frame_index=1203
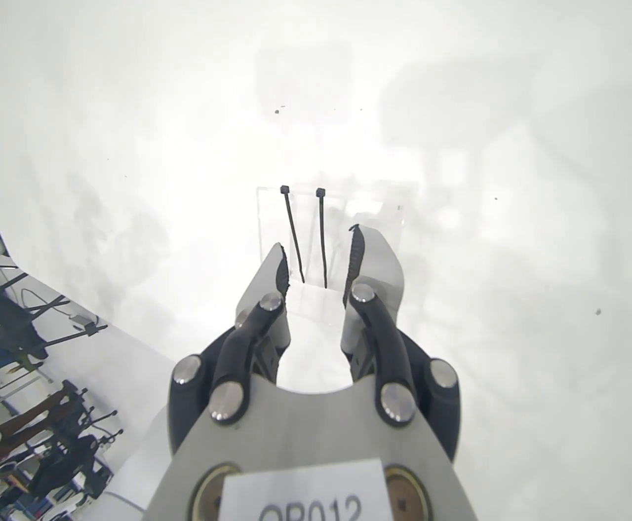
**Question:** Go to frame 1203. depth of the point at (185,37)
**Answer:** 163 millimeters

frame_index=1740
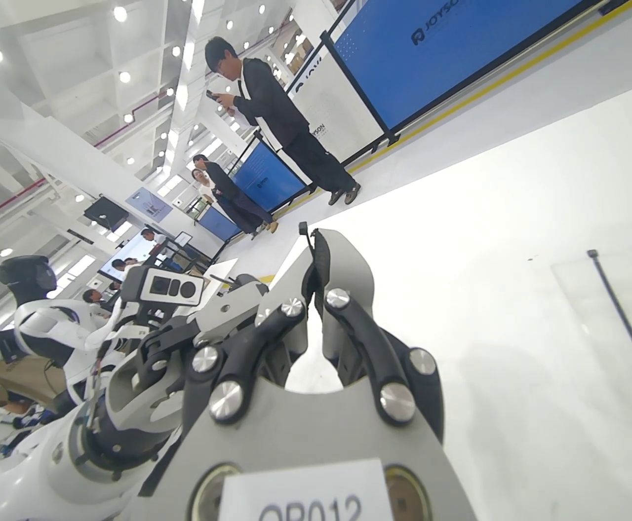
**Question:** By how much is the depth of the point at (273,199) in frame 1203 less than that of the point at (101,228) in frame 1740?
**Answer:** 4018 millimeters

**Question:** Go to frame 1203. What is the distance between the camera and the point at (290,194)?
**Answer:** 180 millimeters

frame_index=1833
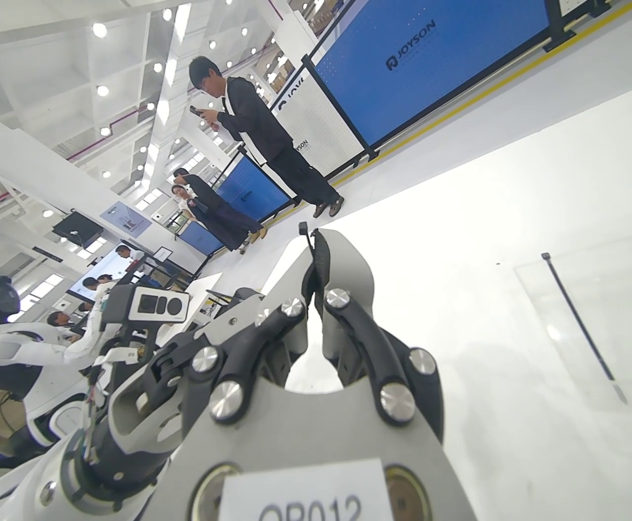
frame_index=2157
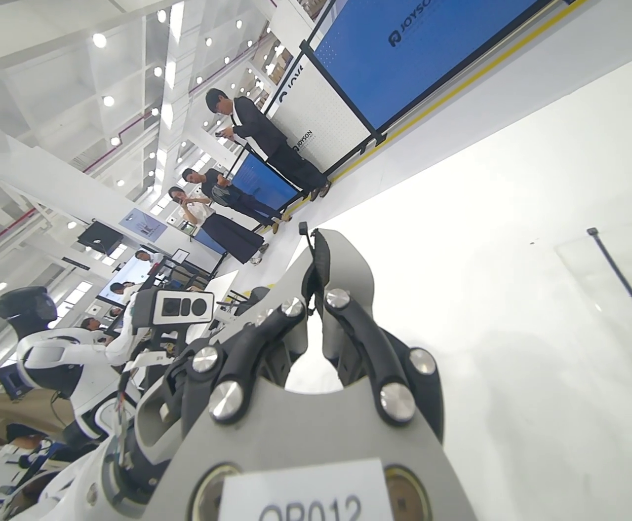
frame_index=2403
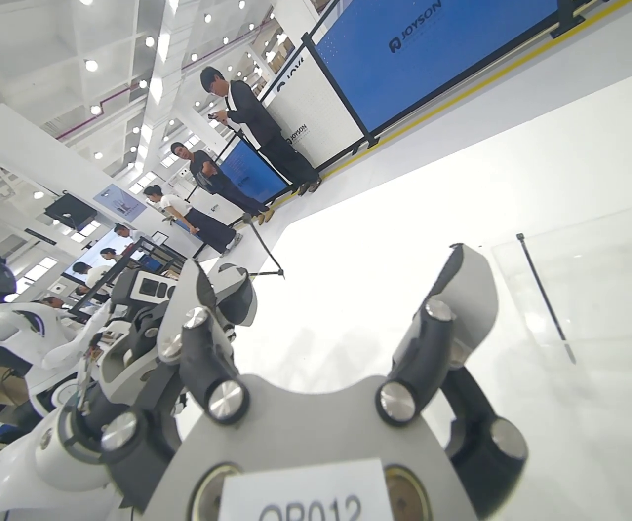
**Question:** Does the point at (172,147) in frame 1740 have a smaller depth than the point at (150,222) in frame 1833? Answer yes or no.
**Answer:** no

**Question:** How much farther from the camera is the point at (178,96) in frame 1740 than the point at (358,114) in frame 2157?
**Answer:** 2035 millimeters

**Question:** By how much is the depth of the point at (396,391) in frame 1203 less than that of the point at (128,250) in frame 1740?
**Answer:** 3823 millimeters

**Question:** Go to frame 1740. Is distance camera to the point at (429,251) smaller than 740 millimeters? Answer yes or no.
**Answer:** yes

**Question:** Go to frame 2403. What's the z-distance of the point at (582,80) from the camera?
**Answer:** 1111 millimeters

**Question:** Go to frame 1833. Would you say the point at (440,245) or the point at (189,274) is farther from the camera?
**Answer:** the point at (189,274)

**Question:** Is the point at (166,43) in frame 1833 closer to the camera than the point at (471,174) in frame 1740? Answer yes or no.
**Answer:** no

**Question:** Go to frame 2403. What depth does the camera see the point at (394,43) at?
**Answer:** 1746 millimeters

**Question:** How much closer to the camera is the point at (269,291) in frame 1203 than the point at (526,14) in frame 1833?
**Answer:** 1318 millimeters

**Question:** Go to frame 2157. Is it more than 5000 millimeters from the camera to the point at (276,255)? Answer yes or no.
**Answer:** no

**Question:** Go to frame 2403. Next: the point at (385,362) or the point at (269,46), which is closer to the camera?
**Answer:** the point at (385,362)

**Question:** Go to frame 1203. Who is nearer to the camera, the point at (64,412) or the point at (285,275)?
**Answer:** the point at (285,275)

